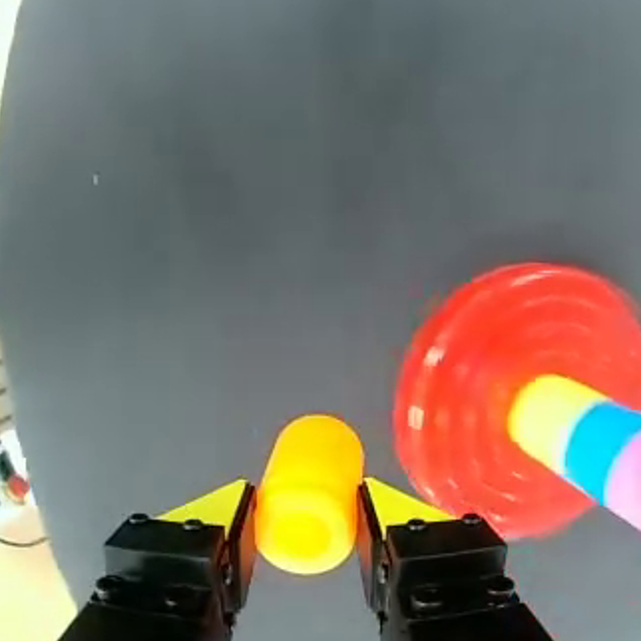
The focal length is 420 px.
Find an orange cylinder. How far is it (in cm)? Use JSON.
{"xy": [307, 496], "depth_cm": 10.6}
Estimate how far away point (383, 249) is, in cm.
21.8
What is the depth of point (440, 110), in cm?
20.6
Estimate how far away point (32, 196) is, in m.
0.214
